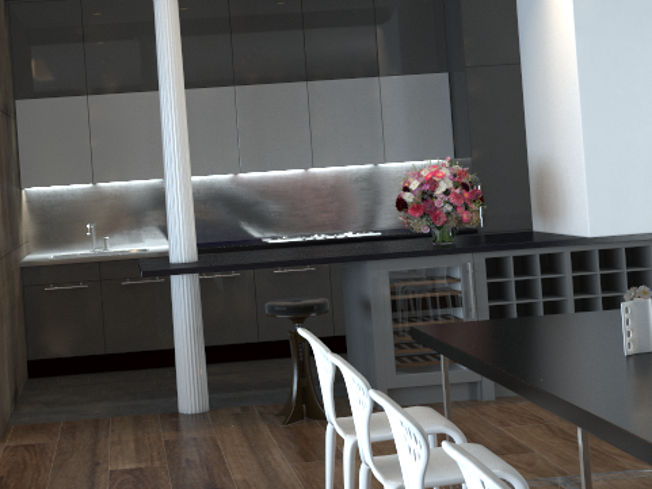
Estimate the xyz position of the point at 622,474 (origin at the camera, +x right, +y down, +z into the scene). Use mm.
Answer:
(1302, 1013, 5581)

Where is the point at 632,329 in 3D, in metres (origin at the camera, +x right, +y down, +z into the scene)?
(1.07, 0.30, 4.41)

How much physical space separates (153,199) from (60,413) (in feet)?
9.01

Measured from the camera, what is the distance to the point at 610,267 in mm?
7751

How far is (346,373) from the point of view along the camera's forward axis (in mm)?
4316

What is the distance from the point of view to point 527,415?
699cm

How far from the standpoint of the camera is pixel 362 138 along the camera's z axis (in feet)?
32.5

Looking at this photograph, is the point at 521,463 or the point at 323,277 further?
the point at 323,277

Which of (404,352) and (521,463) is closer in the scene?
(521,463)

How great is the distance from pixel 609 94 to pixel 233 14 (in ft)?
11.3

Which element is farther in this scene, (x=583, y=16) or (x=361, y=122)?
(x=361, y=122)

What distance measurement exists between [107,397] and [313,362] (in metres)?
1.74

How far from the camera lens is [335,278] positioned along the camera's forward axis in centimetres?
952

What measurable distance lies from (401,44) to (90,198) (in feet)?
9.48

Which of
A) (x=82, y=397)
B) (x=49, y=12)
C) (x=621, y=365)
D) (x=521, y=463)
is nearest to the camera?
(x=621, y=365)

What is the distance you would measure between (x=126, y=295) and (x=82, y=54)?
199cm

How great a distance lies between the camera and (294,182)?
33.5ft

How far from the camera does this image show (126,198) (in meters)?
9.98

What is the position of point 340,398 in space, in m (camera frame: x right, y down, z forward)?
(0.09, 0.97, 7.74)

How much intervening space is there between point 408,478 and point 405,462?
4 cm

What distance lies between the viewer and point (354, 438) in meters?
4.66

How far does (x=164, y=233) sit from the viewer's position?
10.0m

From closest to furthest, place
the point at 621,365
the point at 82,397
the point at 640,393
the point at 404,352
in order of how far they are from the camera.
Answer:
the point at 640,393 → the point at 621,365 → the point at 404,352 → the point at 82,397
